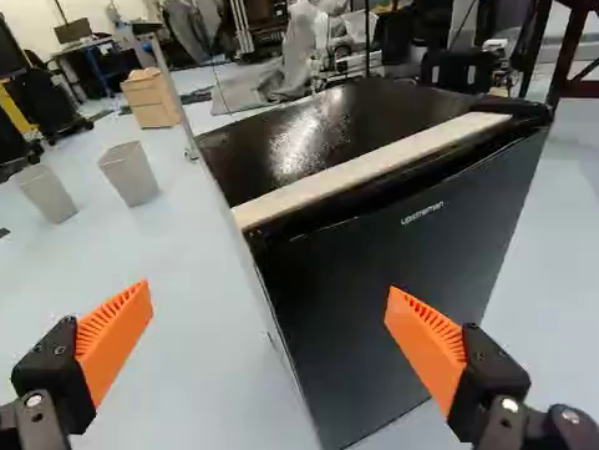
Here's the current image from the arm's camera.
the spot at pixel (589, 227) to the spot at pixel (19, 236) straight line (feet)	10.9
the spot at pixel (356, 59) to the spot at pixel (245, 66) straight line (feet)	11.6
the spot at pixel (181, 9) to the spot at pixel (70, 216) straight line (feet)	20.9
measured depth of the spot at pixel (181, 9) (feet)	20.5
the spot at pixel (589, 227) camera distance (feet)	4.3
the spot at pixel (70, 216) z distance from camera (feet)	6.7
